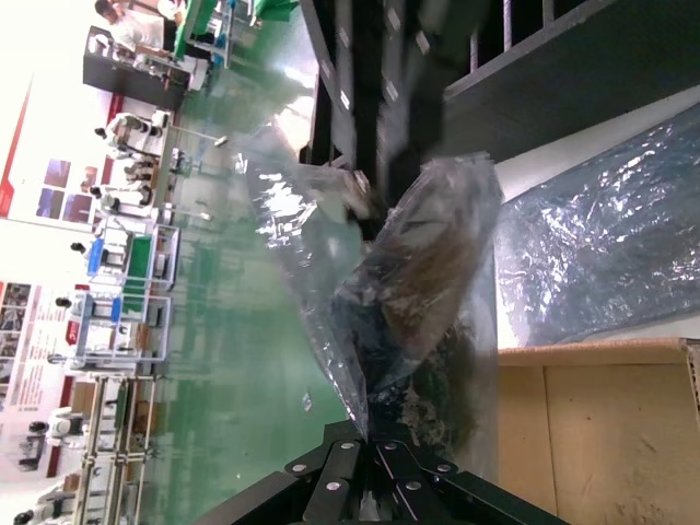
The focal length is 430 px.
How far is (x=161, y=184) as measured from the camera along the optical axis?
4240 mm

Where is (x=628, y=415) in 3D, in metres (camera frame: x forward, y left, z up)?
(0.361, -0.239, -0.131)

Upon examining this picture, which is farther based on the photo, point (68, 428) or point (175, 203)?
point (175, 203)

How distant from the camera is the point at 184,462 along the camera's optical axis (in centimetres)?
436.5

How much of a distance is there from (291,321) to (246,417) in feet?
3.109

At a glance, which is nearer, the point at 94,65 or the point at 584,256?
the point at 584,256

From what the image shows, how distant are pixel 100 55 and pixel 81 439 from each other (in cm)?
525.7

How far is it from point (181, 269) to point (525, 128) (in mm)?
6105

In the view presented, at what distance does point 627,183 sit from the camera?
0.375 meters

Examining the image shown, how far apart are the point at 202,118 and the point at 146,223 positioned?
1711 millimetres

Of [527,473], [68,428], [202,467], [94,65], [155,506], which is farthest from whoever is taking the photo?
[94,65]

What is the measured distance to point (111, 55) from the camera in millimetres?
6028

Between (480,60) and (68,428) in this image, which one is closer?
(480,60)

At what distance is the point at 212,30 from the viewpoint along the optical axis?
17.159 feet

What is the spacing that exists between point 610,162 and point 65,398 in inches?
284.95

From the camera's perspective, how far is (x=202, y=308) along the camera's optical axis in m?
4.722

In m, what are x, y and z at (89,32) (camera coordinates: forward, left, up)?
(6.204, 3.771, 3.336)

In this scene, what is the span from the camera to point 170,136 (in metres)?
4.160

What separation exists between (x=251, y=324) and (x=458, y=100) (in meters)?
3.236

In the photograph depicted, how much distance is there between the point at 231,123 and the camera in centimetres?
484.8

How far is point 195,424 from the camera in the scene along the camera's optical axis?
13.969 feet

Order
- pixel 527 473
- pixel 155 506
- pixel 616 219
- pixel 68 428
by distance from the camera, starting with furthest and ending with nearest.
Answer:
pixel 68 428 → pixel 155 506 → pixel 527 473 → pixel 616 219

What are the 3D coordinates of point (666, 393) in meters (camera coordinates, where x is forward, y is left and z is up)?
(0.341, -0.257, -0.107)
